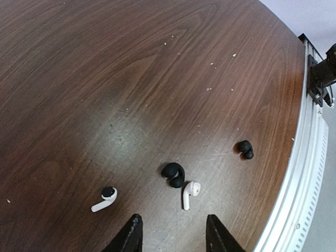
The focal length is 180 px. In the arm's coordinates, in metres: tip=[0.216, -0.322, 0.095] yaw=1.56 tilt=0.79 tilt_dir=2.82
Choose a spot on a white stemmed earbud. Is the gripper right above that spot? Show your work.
White stemmed earbud: at (190, 193)
Where the gripper would land: (149, 207)
Gap right in the image ≈ 0.042 m
Gap up in the image ≈ 0.015 m
Image right, in the arm's axes = (cos(yaw), sin(yaw)) = (cos(1.56), sin(1.56)) = (0.011, 1.000)
Image up, in the arm's axes = (-sin(yaw), cos(yaw)) = (-1.000, 0.011)
Move = gap right · image right + gap up · image up = 0.042 · (0.011, 1.000) + 0.015 · (-1.000, 0.011) = (-0.015, 0.042) m
New position = tip + move = (0.216, -0.322) + (-0.015, 0.042) = (0.201, -0.280) m
Distance to move = √((-0.015)² + 0.042²) = 0.045 m
Lined up (within 0.02 m)? 0.045 ≥ 0.02, so no
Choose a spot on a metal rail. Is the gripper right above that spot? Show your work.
Metal rail: at (299, 173)
Where the gripper would land: (149, 207)
Gap right in the image ≈ 0.264 m
Gap up in the image ≈ 0.031 m
Image right, in the arm's axes = (cos(yaw), sin(yaw)) = (cos(1.56), sin(1.56)) = (0.011, 1.000)
Image up, in the arm's axes = (-sin(yaw), cos(yaw)) = (-1.000, 0.011)
Move = gap right · image right + gap up · image up = 0.264 · (0.011, 1.000) + 0.031 · (-1.000, 0.011) = (-0.028, 0.264) m
New position = tip + move = (0.216, -0.322) + (-0.028, 0.264) = (0.188, -0.058) m
Distance to move = √((-0.028)² + 0.264²) = 0.265 m
Lined up (within 0.02 m)? 0.265 ≥ 0.02, so no
